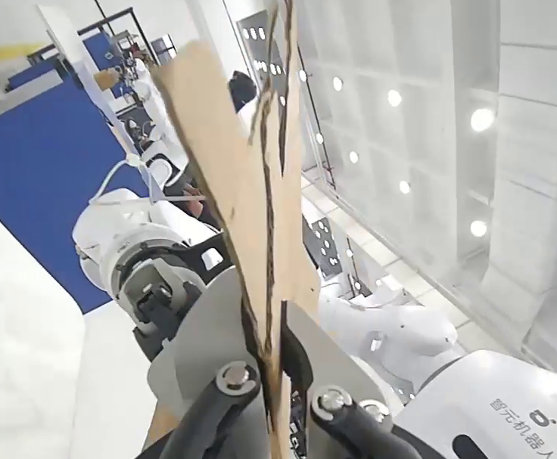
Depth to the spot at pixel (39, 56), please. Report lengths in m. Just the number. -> 3.320
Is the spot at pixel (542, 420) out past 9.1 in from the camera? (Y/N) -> Y
